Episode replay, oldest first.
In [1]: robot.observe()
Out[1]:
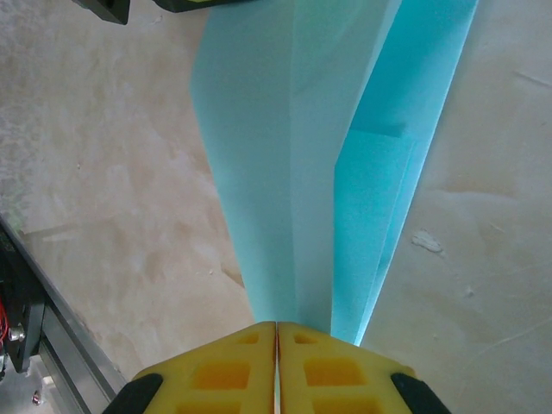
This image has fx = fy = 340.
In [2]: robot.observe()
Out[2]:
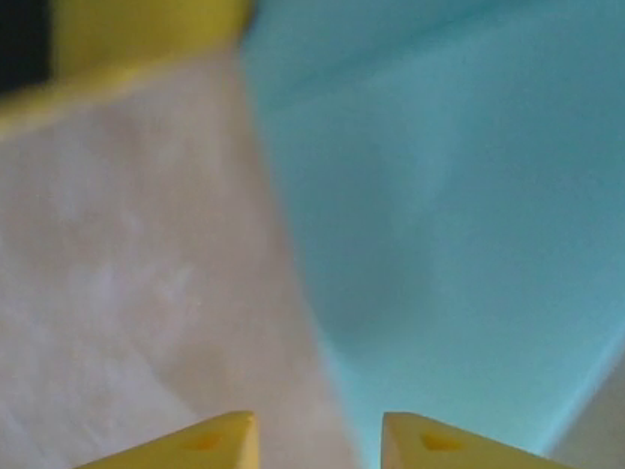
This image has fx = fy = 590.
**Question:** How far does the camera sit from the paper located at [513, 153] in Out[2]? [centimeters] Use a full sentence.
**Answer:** Measured from the camera, the paper located at [513, 153] in Out[2] is 9.2 centimetres away.

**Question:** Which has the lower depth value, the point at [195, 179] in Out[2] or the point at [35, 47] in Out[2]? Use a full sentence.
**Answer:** In the comparison between the point at [195, 179] in Out[2] and the point at [35, 47] in Out[2], the closer to the camera is the point at [35, 47] in Out[2].

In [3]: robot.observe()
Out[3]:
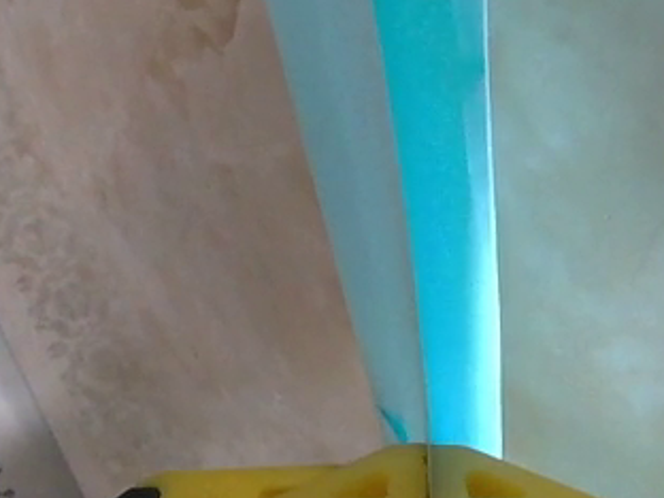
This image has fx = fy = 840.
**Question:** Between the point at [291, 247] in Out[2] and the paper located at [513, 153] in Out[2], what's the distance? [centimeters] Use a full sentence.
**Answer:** The vector from the point at [291, 247] in Out[2] to the paper located at [513, 153] in Out[2] has a length of 4.9 centimetres.

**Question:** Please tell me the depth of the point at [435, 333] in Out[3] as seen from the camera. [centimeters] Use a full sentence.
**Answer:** Judging by eye, the point at [435, 333] in Out[3] is 15.2 centimetres from the camera.

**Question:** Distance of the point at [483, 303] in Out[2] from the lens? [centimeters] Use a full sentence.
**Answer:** The distance from the camera to the point at [483, 303] in Out[2] is 9.9 centimetres.

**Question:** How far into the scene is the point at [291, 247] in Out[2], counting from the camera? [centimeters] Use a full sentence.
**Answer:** The point at [291, 247] in Out[2] sits 12.1 centimetres from the camera.

